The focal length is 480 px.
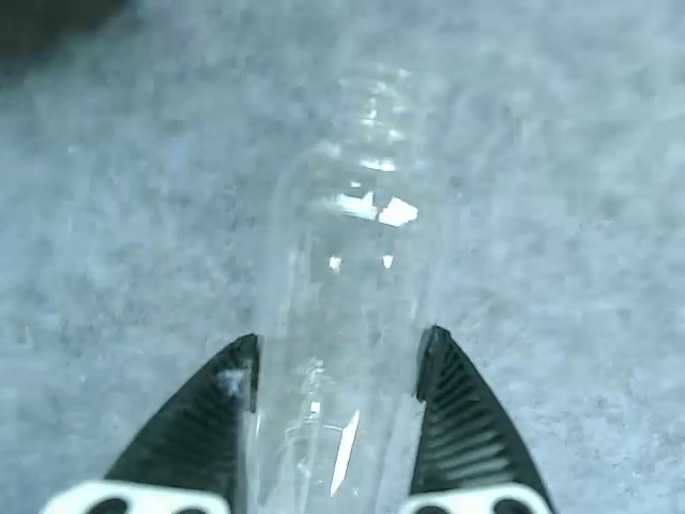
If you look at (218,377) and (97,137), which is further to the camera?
(97,137)

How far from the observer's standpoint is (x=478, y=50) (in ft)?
0.441

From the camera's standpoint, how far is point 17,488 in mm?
174

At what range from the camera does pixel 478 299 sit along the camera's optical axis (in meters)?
0.160

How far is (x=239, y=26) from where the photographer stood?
0.130 metres

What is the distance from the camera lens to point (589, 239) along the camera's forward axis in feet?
0.506

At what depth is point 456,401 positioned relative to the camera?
9.8 cm

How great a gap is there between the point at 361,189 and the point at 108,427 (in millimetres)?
122

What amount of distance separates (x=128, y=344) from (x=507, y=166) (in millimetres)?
134

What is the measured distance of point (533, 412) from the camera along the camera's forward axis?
0.175 m

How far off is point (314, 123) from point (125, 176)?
58mm

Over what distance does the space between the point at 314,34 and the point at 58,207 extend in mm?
91

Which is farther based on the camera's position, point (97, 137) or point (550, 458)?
point (550, 458)

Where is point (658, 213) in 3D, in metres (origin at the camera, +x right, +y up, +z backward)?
(0.096, 0.014, -0.152)

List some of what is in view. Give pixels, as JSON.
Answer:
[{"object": "clear bottle", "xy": [353, 214]}]

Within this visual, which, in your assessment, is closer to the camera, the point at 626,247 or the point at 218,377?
the point at 218,377

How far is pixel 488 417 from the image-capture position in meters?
0.093

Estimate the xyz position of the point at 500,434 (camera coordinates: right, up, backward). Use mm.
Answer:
(27, -32, -89)
